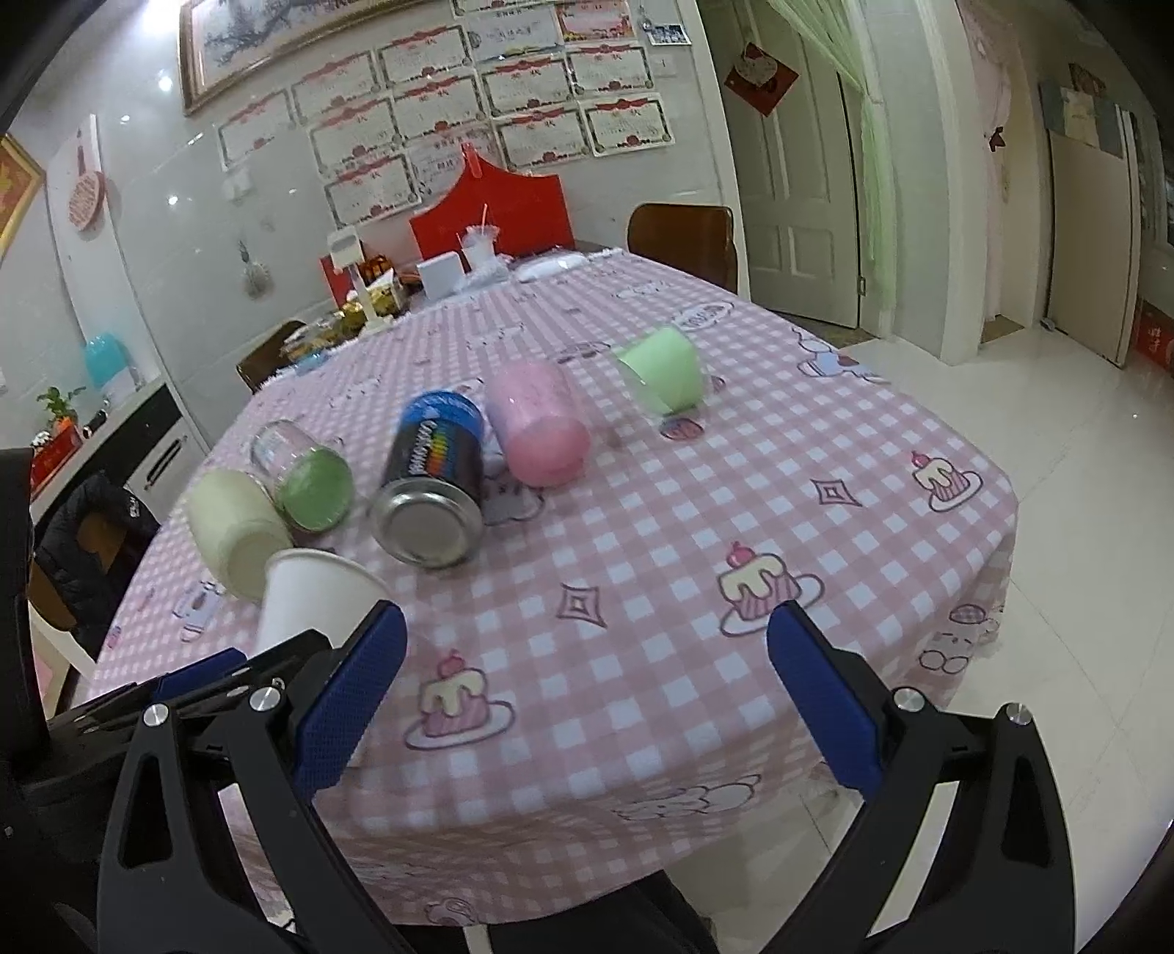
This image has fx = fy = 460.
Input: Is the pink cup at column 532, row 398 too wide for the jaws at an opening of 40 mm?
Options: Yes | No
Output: Yes
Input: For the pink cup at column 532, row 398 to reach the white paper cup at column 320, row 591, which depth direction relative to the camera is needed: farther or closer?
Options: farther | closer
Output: closer
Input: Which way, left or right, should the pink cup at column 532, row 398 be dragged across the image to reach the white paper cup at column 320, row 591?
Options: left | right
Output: left
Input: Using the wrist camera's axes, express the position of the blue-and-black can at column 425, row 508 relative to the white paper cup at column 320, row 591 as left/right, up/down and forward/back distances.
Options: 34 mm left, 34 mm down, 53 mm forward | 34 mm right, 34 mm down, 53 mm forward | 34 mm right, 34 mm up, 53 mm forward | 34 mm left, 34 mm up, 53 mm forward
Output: 34 mm right, 34 mm up, 53 mm forward
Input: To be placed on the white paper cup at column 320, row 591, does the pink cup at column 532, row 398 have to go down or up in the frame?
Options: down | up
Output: down
